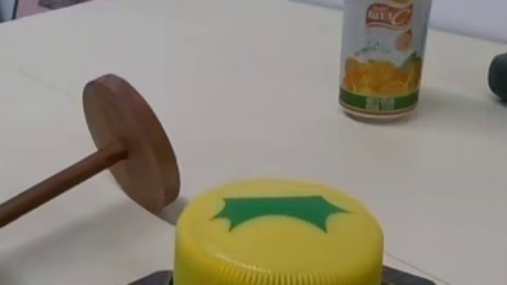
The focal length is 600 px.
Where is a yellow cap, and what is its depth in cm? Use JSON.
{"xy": [277, 267], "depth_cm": 7.1}
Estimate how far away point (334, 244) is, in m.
0.076
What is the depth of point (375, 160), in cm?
44.0
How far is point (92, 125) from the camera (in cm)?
38.6
